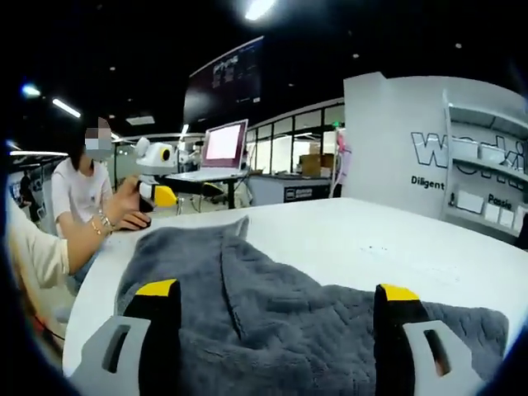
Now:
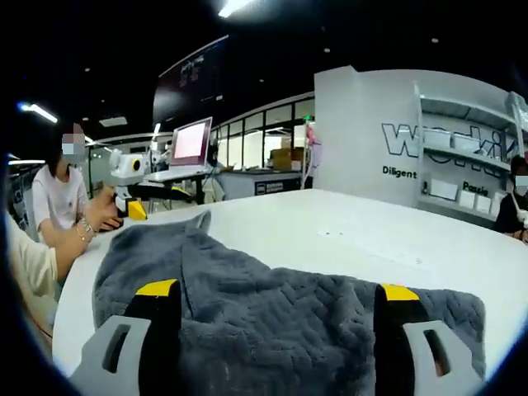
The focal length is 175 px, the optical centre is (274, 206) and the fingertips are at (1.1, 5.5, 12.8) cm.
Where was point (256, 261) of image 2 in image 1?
[307, 278]
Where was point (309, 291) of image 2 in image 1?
[363, 310]
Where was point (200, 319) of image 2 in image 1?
[251, 345]
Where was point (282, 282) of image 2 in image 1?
[334, 300]
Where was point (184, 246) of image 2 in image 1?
[224, 255]
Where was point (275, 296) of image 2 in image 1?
[329, 316]
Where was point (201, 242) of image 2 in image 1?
[244, 252]
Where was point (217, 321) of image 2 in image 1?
[272, 346]
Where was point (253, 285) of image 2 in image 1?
[306, 305]
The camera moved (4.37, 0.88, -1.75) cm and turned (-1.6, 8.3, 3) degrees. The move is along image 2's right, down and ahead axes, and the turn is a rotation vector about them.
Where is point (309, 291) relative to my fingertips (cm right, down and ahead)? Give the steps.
In image 1: (363, 310)
Lens distortion: too large to triangulate
Estimated depth ≈ 19.6 cm
Right of the camera ≈ 4.4 cm
Down from the camera ≈ 10.6 cm
From the fingertips = (right, down, depth) - fingertips = (4.4, 10.6, 19.6) - (1.1, 5.5, 12.8) = (3.3, 5.1, 6.8) cm
Would the fingertips close on that exact spot? no
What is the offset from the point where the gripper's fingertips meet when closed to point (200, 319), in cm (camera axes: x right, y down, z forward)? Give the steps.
In image 1: (251, 345)
Lens distortion: too large to triangulate
Estimated depth ≈ 14.4 cm
Right of the camera ≈ -7.8 cm
Down from the camera ≈ 12.0 cm
From the fingertips = (right, down, depth) - fingertips = (-7.8, 12.0, 14.4) - (1.1, 5.5, 12.8) = (-8.9, 6.5, 1.6) cm
Would the fingertips close on that exact spot? no
